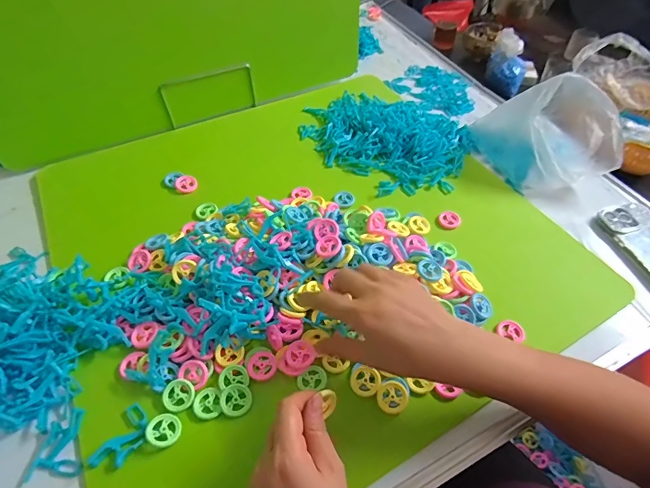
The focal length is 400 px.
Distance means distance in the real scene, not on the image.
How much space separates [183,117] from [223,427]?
0.478 m

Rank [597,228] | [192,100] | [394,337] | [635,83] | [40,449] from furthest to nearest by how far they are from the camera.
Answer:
1. [635,83]
2. [192,100]
3. [597,228]
4. [40,449]
5. [394,337]

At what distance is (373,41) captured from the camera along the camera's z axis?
33.02 inches

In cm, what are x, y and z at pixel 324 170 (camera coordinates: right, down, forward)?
(0.0, -11.2, 61.5)

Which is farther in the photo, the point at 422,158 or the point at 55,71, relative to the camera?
the point at 55,71

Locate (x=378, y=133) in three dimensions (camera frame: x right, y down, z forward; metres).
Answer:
(0.084, -0.172, 0.619)

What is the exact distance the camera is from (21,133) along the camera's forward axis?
0.641m

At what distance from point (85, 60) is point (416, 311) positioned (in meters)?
0.679

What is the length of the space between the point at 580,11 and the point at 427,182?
4.423ft

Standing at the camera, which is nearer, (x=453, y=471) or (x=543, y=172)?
(x=453, y=471)

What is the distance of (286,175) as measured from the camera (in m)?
0.623

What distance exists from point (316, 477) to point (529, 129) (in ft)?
1.702

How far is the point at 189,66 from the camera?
73.7 centimetres

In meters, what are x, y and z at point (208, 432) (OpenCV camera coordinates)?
(-0.107, 0.174, 0.380)

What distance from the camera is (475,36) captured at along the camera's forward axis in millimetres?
996

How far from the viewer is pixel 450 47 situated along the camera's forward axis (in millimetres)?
1066

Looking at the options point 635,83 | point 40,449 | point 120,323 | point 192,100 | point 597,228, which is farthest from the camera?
point 635,83

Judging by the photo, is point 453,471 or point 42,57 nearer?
point 453,471

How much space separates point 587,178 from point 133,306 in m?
0.621

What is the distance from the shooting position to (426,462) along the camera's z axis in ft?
1.187

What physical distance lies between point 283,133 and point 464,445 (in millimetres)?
515

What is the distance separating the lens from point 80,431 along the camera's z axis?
15.14 inches

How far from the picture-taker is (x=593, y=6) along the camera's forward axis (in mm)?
1386
